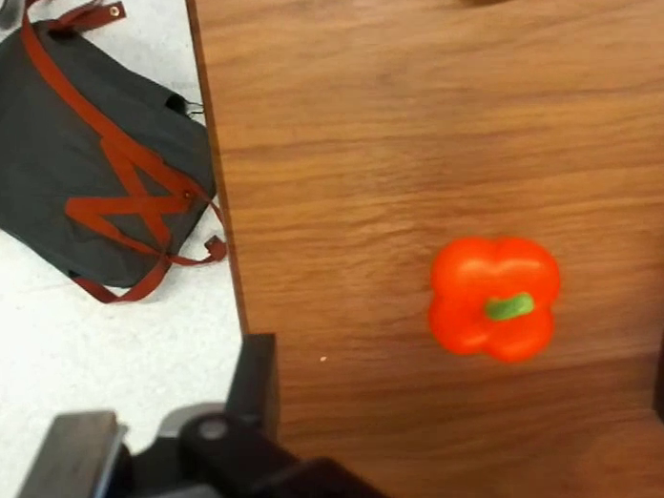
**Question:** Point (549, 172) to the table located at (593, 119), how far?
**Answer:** 2.8 cm

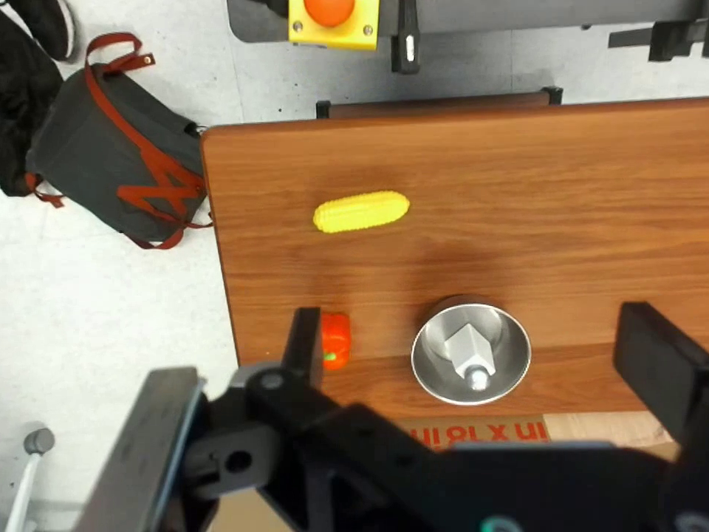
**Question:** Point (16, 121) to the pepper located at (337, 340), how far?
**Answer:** 104.2 cm

